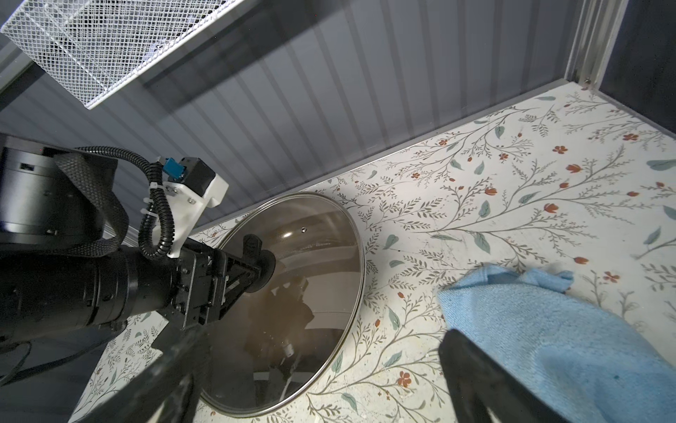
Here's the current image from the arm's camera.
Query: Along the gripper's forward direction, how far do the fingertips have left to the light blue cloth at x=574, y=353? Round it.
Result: approx. 7 centimetres
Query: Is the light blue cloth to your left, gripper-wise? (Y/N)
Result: N
